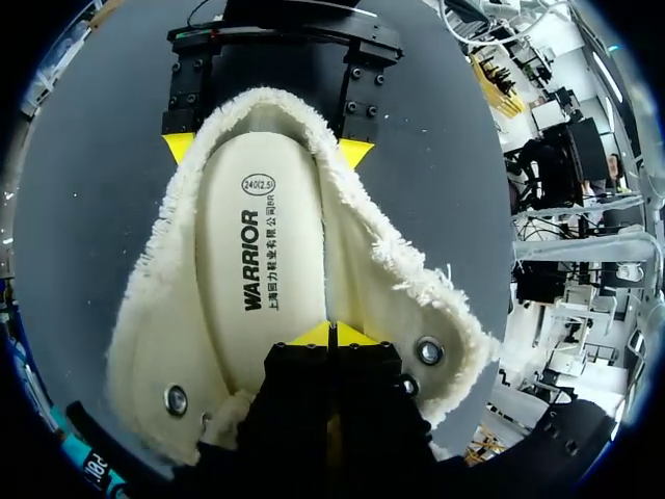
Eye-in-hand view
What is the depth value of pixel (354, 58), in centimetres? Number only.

8.6

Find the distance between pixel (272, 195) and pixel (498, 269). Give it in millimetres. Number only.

240

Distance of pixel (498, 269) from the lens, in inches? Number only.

7.7

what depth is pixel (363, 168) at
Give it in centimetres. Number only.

14.5

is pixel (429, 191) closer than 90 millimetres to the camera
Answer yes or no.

no

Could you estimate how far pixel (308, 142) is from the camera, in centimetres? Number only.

10.2

